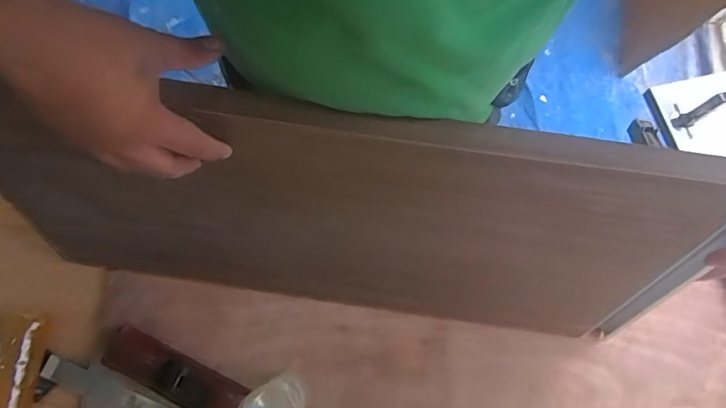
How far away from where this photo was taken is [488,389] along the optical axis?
605 millimetres

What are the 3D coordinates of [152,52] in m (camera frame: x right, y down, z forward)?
(-0.140, -0.101, 0.303)

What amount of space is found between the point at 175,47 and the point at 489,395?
546mm

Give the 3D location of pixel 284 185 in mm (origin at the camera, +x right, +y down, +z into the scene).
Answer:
(-75, -18, 437)

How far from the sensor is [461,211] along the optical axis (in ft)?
1.354

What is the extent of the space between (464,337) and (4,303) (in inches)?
25.62

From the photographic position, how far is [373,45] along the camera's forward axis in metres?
0.260

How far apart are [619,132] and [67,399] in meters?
1.490

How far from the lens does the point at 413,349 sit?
626mm

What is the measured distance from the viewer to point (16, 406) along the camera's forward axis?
22.87 inches

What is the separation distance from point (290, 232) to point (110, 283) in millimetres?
324

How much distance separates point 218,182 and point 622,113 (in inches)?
54.09

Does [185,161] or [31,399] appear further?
[31,399]

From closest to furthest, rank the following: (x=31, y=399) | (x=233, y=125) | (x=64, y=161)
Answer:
1. (x=233, y=125)
2. (x=64, y=161)
3. (x=31, y=399)

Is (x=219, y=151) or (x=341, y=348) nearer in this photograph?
(x=219, y=151)

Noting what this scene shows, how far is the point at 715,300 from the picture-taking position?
2.076ft

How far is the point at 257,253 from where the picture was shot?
0.519 meters

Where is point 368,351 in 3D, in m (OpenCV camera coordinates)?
(0.007, 0.200, 0.627)

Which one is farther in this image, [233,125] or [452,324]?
[452,324]

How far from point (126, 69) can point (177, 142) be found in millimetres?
61

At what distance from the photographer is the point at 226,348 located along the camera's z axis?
614 mm

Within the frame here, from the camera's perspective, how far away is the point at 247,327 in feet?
2.049

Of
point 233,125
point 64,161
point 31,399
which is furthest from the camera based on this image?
point 31,399
